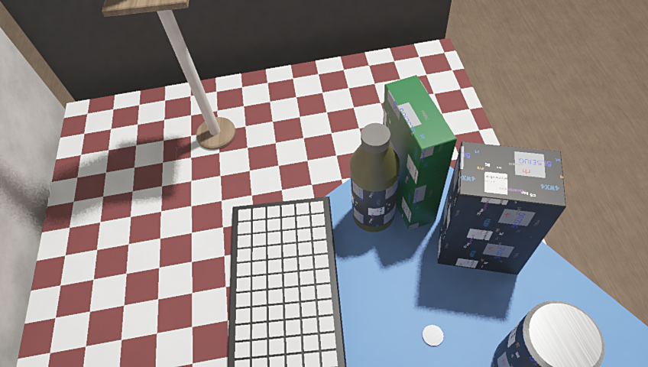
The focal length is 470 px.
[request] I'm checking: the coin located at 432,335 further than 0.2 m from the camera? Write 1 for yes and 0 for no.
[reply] 1
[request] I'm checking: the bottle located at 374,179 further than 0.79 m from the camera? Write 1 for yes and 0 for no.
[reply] 0
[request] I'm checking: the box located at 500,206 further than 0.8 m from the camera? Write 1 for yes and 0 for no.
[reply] 0
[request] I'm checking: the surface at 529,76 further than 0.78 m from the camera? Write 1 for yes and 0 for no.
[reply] 1
